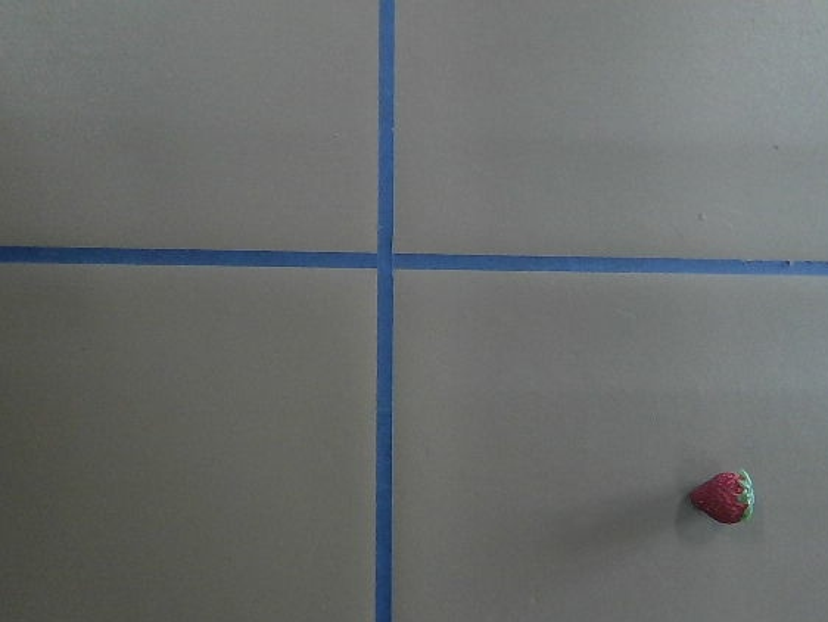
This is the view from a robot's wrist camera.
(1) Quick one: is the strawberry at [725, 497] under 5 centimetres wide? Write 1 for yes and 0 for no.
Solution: 1
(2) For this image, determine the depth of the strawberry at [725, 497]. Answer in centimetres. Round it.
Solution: 41 centimetres.
